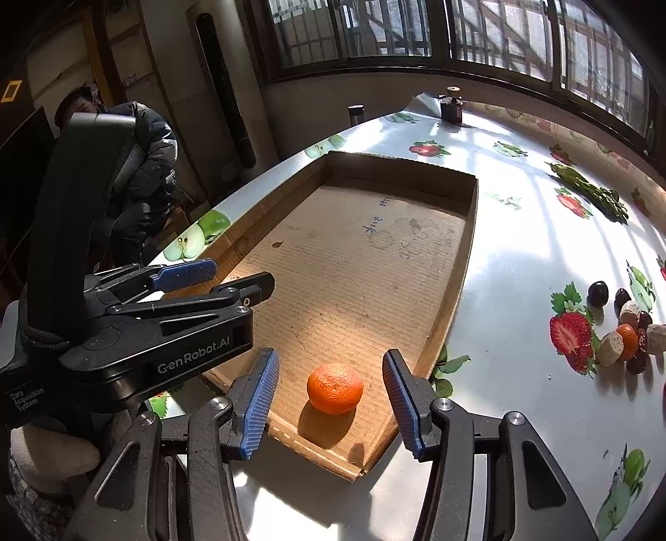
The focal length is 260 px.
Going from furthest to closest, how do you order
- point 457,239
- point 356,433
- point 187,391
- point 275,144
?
1. point 275,144
2. point 457,239
3. point 187,391
4. point 356,433

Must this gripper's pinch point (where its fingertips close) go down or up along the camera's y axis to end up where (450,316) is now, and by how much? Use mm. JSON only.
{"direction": "up", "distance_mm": 19}

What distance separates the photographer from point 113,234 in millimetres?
689

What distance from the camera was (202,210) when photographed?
5.882 feet

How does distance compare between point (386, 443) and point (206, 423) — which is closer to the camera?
point (206, 423)

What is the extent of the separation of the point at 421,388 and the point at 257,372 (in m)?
0.063

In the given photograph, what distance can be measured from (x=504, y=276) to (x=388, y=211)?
139 millimetres

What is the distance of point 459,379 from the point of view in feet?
0.481

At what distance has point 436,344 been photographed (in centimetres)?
14.1

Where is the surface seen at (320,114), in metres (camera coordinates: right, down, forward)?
(-0.059, -1.172, 1.443)

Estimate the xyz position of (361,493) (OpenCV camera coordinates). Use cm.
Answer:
(1.9, 12.1, 11.3)

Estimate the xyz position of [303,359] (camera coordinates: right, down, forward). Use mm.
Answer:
(-18, 50, 173)

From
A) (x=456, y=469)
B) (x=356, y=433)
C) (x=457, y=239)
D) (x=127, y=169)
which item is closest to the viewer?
(x=456, y=469)

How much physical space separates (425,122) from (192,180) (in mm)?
1754

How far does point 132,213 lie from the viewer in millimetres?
735

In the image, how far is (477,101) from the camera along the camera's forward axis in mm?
815

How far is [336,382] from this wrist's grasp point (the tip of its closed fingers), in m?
0.015

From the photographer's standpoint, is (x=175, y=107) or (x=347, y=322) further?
(x=175, y=107)

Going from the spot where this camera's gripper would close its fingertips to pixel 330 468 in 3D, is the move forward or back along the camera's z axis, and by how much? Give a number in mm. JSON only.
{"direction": "back", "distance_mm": 34}

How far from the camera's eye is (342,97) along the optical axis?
125.5cm

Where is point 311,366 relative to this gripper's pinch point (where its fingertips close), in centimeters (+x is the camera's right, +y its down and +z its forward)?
(-1.3, 1.8, 4.0)

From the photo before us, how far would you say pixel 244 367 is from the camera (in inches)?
6.95

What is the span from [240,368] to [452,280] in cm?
18.1

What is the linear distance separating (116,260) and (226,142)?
1.303m

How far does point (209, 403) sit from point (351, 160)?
0.317 m

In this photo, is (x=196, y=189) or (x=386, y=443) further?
(x=196, y=189)

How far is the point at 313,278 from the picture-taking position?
220 millimetres
